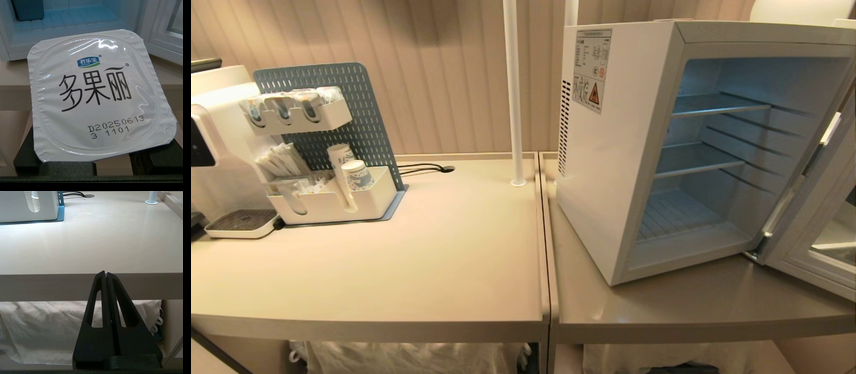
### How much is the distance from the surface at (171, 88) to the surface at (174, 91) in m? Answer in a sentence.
The straight-line distance between the surface at (171, 88) and the surface at (174, 91) is 0.015m.

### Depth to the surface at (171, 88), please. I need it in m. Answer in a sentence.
The distance from the camera to the surface at (171, 88) is 0.385m.

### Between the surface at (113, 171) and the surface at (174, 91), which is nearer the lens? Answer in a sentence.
Of the surface at (174, 91) and the surface at (113, 171), the shallower in depth is the surface at (174, 91).

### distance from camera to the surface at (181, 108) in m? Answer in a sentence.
From the look of it, the surface at (181, 108) is 0.440m from the camera.

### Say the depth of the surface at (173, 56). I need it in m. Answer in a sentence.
Relative to the camera, the surface at (173, 56) sits at a depth of 0.394m.

